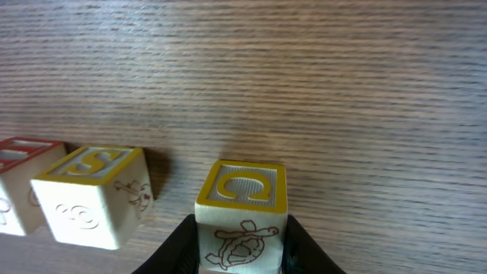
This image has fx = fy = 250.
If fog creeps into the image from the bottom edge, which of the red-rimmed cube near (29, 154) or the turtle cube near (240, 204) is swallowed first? the turtle cube
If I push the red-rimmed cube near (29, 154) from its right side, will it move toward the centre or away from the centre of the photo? away from the centre
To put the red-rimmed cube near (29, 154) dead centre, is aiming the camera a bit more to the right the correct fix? no
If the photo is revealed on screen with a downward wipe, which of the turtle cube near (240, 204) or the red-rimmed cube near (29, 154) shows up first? the red-rimmed cube
